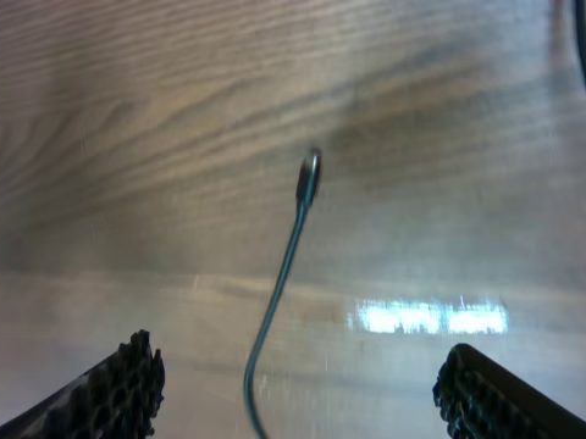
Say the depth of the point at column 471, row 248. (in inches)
I'd estimate 7.8 inches.

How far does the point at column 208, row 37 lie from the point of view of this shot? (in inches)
About 8.3 inches from the camera.

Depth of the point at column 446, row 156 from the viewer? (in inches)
7.4 inches, roughly.

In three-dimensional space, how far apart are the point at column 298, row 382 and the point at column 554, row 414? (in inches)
Straight line: 9.2 inches.

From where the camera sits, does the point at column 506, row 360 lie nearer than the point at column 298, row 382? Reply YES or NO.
YES

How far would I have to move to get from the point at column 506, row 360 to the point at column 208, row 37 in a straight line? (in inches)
My estimate is 9.4 inches.

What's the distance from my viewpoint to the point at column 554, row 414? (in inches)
Maybe 2.4 inches.

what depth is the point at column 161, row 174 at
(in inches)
Around 10.0 inches.

